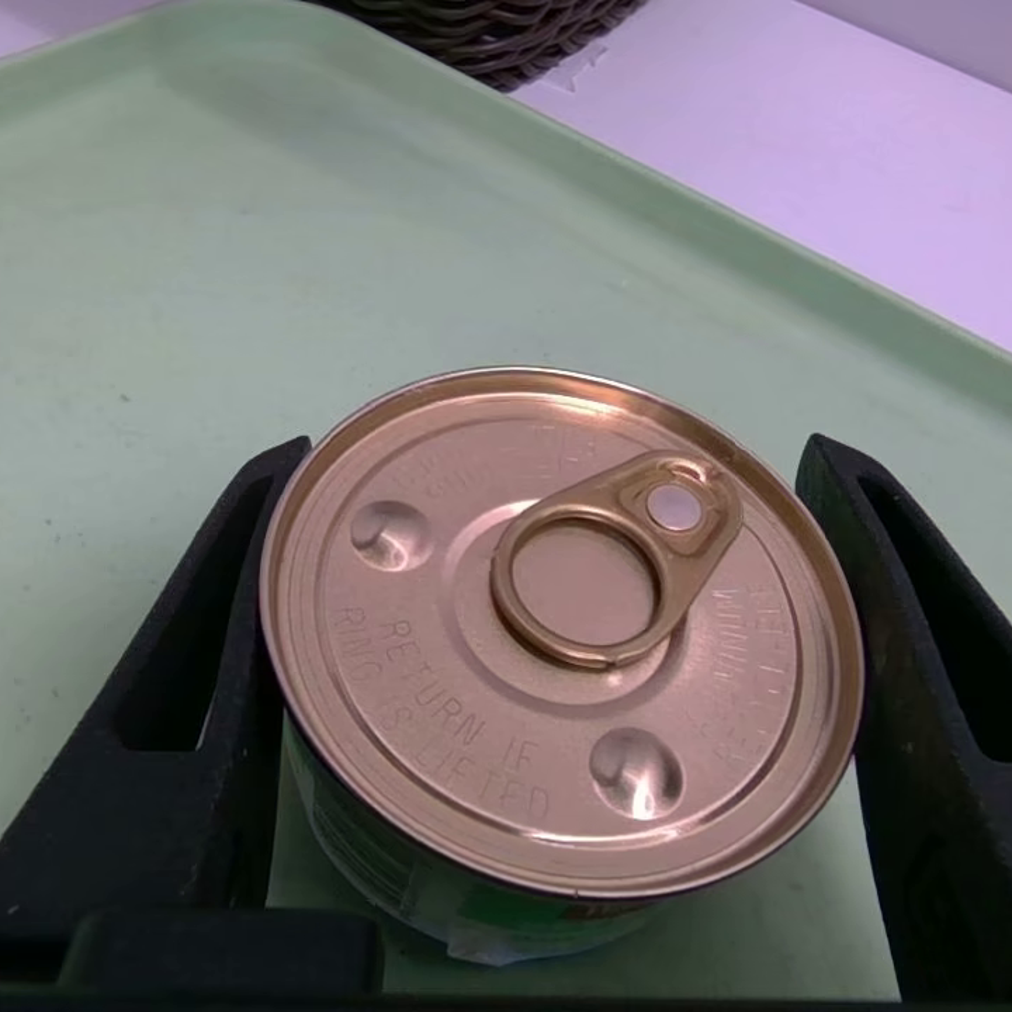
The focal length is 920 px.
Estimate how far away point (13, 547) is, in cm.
13.5
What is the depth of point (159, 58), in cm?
21.4
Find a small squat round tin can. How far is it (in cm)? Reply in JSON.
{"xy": [555, 602], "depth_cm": 9.1}
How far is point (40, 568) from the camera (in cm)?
13.3
